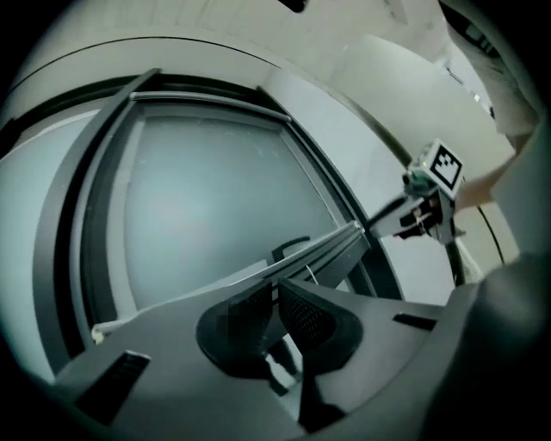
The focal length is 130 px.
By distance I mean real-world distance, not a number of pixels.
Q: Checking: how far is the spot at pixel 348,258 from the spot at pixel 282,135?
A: 0.749 meters
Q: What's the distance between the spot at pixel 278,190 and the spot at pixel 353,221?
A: 0.331 meters
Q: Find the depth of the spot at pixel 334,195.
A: 0.552 meters
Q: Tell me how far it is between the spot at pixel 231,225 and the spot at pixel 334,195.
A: 0.459 meters
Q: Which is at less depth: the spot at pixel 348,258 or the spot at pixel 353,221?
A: the spot at pixel 348,258
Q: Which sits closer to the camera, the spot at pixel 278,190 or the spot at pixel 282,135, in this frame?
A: the spot at pixel 278,190
